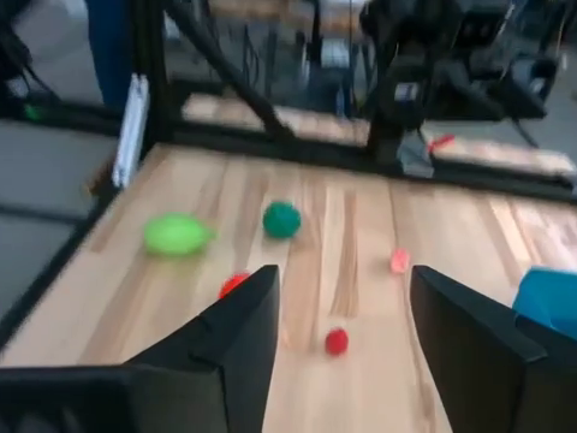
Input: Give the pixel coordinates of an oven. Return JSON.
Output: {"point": null}
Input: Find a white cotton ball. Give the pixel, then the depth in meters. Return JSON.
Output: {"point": null, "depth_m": null}
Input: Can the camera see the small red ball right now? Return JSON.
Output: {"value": true}
